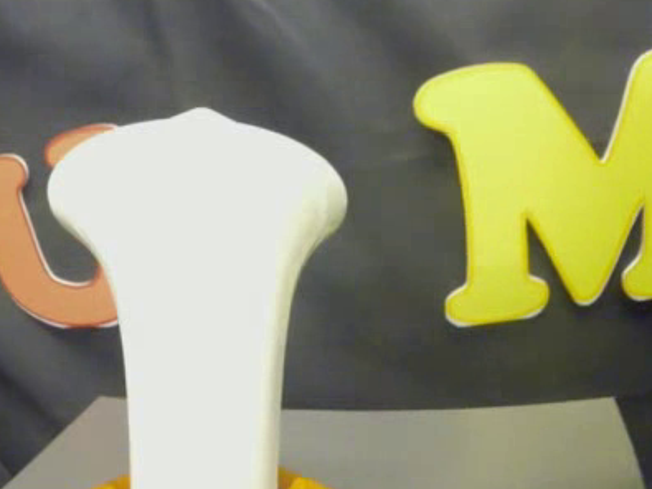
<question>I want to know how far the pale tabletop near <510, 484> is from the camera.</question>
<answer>34.4 cm</answer>
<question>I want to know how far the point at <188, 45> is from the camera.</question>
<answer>56.1 cm</answer>
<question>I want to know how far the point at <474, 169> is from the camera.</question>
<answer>52.6 cm</answer>
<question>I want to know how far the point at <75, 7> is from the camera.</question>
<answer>54.8 cm</answer>
